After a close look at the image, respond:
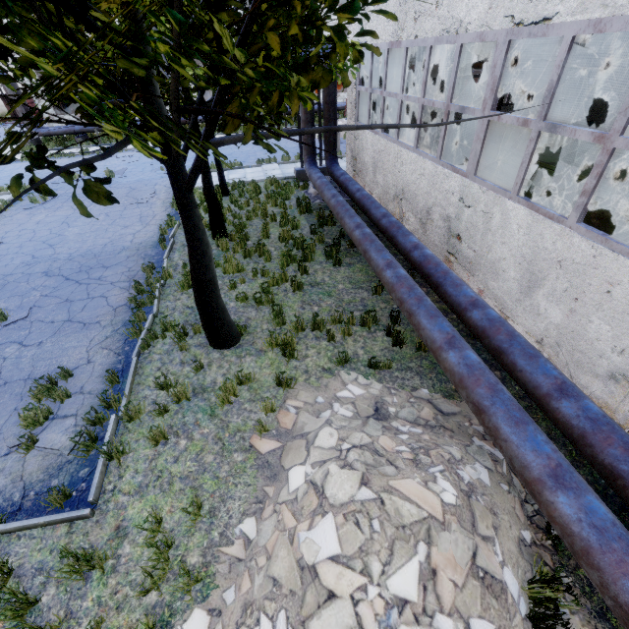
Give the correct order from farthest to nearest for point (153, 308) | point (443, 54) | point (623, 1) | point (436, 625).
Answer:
point (443, 54) > point (153, 308) > point (623, 1) > point (436, 625)

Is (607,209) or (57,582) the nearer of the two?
(57,582)

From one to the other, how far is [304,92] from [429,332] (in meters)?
4.17

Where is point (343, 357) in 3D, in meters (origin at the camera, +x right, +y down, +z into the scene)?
(0.59, 0.87, 6.42)

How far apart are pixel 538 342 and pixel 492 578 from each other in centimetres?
412

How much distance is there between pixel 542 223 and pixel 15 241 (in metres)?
17.0

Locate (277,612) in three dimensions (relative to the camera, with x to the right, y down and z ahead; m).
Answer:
(-0.39, 3.16, 3.34)

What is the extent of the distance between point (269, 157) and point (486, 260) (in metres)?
16.1

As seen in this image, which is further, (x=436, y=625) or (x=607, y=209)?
(x=607, y=209)

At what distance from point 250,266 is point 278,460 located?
20.7 feet

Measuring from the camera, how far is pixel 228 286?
9.05 m

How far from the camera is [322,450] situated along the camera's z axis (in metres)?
4.62

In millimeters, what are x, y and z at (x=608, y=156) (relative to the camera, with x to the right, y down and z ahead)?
(3989, -2138, 4262)

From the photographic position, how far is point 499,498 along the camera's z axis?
417 cm

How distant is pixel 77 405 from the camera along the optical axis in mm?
6102

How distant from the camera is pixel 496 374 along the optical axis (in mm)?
6172

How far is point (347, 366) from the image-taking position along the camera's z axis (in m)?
6.54

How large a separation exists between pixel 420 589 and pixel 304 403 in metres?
3.19

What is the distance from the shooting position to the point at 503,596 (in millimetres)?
3285

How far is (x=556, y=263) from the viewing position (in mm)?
5246

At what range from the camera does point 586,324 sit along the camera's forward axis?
4.93 meters

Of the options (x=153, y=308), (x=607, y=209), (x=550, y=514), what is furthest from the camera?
(x=153, y=308)
